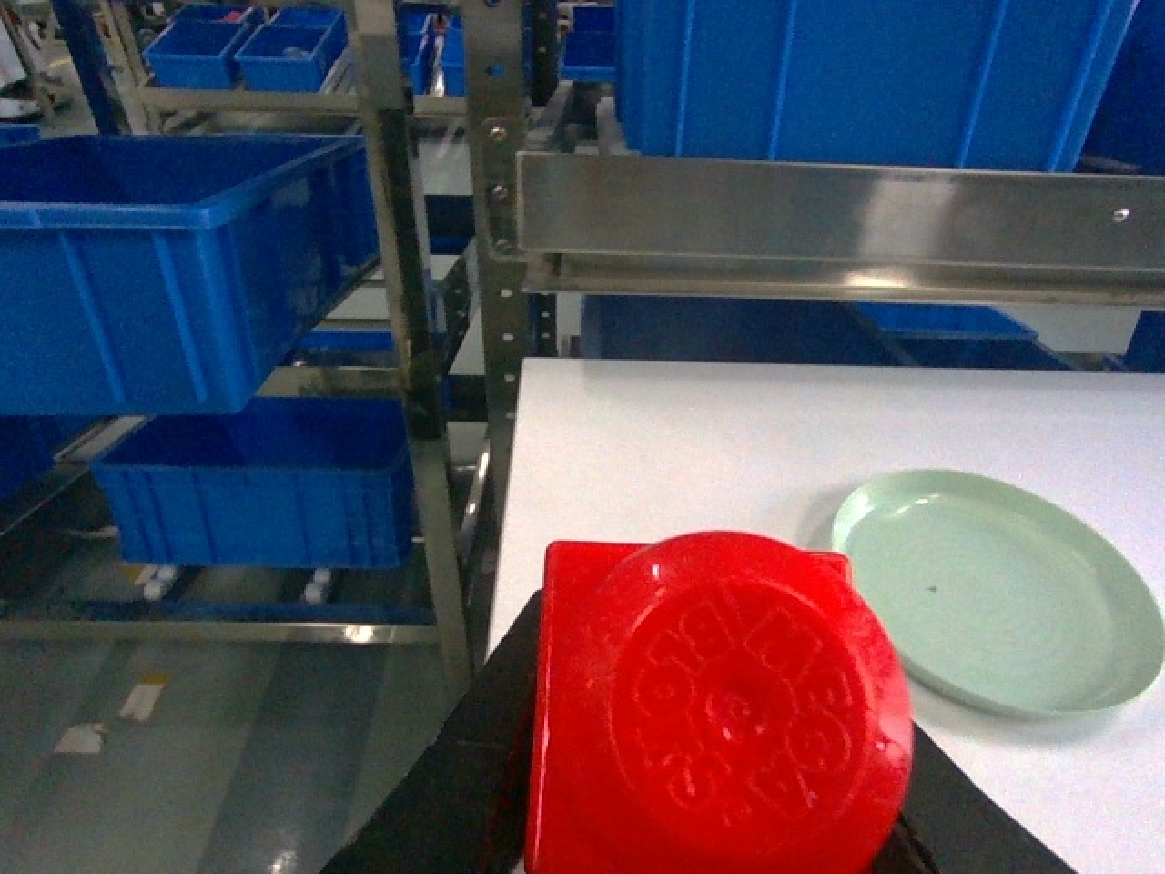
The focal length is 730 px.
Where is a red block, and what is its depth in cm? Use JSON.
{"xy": [714, 712], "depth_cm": 6.3}
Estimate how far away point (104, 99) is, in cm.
122.9
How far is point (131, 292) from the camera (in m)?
0.54
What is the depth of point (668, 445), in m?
0.55
